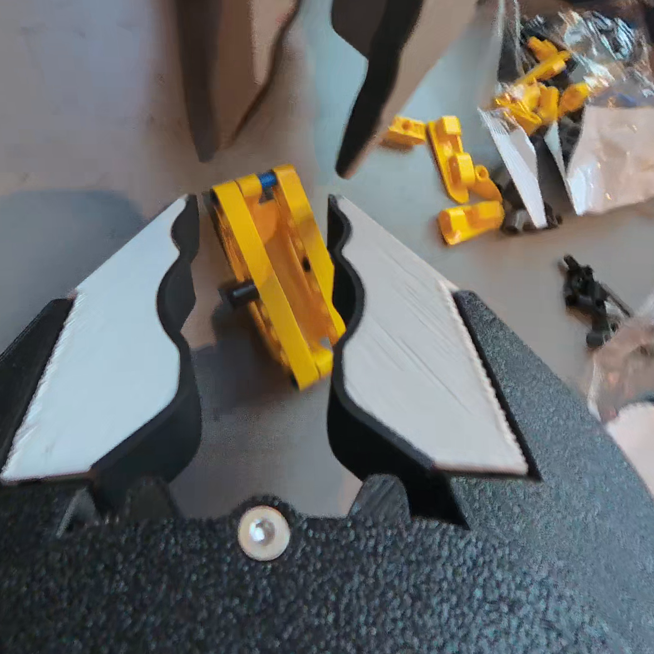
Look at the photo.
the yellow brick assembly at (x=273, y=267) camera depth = 14.9 centimetres
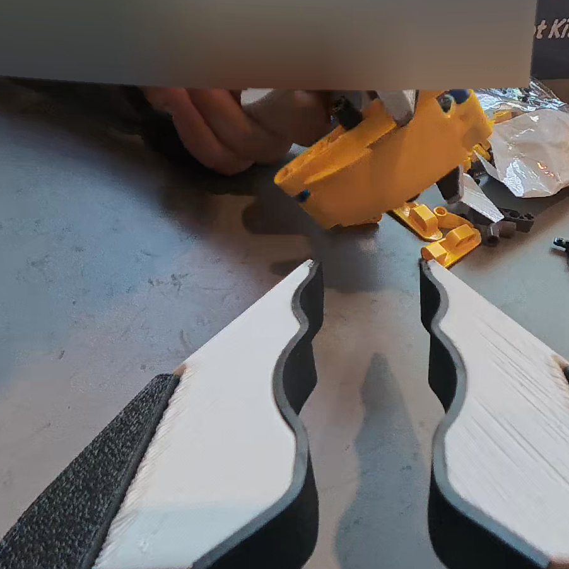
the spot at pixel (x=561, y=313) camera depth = 22.0 centimetres
